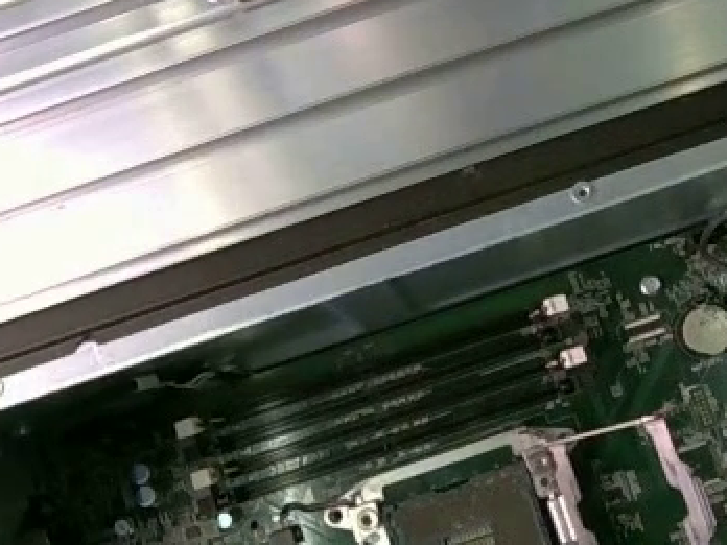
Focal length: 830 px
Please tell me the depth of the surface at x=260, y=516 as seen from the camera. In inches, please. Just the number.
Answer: 12.9
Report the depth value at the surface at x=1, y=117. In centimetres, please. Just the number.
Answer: 40.5
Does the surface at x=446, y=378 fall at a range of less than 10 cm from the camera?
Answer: No.
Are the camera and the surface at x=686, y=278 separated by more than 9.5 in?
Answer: Yes.
